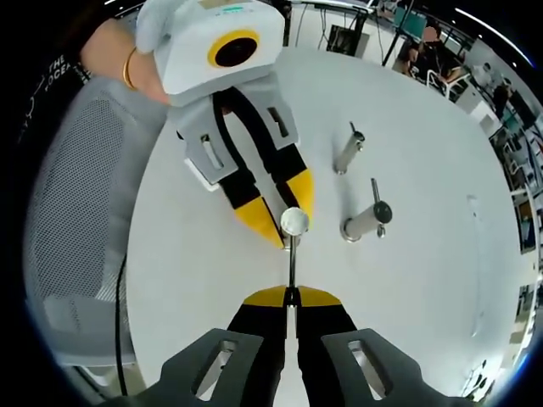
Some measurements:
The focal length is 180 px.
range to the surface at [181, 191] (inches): 7.5
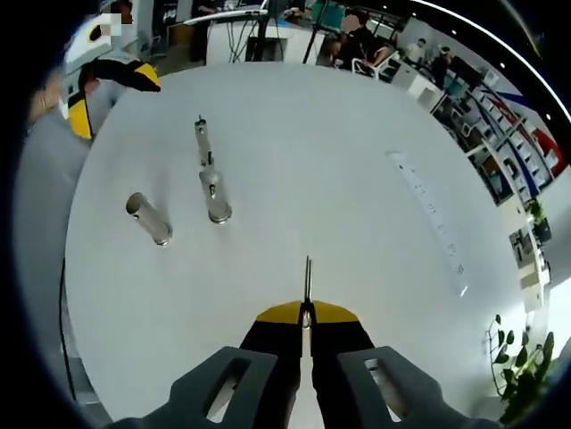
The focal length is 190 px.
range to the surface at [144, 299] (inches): 5.0
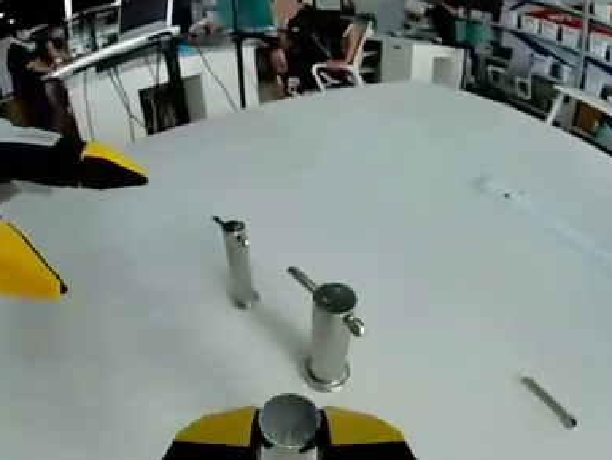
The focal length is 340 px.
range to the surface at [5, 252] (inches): 3.8
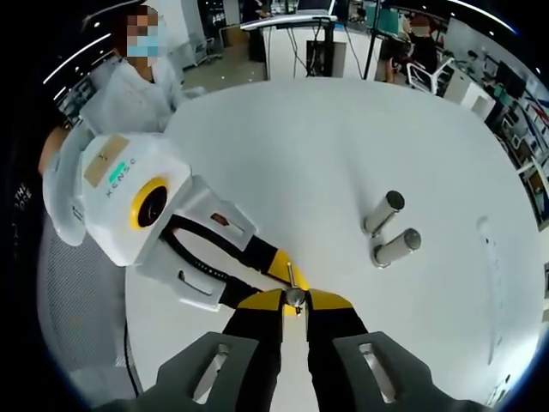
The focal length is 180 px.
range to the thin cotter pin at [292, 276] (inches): 5.2
